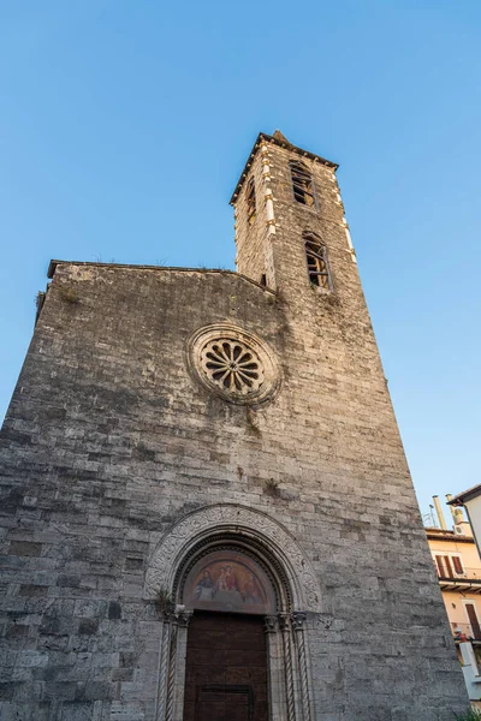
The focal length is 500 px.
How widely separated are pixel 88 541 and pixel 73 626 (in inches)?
39.8

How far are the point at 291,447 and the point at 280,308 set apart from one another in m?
3.61

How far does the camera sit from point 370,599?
788 cm

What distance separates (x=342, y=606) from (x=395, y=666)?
111cm

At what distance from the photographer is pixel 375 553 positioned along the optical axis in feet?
27.6

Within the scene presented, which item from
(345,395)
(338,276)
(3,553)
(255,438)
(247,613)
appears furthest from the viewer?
(338,276)

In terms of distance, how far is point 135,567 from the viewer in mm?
6742

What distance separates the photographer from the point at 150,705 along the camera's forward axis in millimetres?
6000

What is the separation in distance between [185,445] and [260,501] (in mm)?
1504

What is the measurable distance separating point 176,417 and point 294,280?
534 cm

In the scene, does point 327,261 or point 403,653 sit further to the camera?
point 327,261

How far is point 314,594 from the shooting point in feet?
24.9

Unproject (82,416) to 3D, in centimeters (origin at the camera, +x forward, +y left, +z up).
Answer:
(768, 241, -85)

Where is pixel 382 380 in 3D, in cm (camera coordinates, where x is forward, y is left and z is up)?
(1117, -316, -44)

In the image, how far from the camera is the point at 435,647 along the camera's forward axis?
310 inches

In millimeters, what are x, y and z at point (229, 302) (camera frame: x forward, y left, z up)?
(10766, 244, 1245)

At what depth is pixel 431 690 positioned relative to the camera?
749 cm

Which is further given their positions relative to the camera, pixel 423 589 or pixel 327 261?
pixel 327 261

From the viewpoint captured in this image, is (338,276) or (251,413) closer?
(251,413)

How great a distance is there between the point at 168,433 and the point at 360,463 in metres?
3.71

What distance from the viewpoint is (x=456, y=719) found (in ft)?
23.9

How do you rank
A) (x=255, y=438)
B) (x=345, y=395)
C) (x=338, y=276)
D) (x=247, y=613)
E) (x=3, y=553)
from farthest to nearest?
1. (x=338, y=276)
2. (x=345, y=395)
3. (x=255, y=438)
4. (x=247, y=613)
5. (x=3, y=553)

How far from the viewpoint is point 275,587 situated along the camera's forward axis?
7723mm
